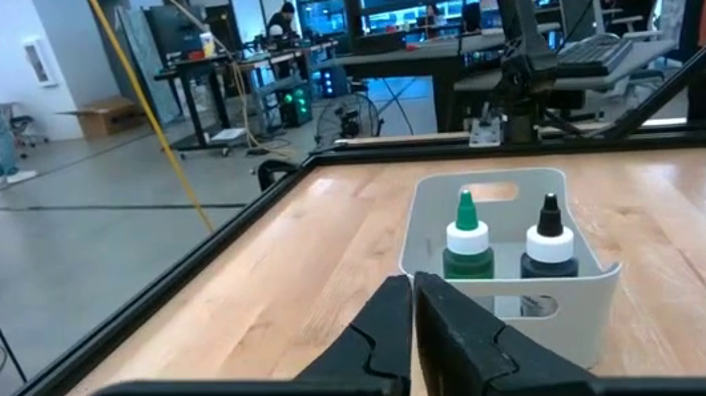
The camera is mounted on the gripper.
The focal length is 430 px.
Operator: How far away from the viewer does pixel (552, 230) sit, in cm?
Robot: 25.8 centimeters.
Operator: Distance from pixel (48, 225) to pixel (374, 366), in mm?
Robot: 4037 millimeters.
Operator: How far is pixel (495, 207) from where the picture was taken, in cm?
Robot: 43.4 centimeters.
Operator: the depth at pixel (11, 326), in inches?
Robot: 81.6 inches.
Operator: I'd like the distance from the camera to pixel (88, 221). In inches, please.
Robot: 130.2 inches.
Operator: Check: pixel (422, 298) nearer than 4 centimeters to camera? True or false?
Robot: False.
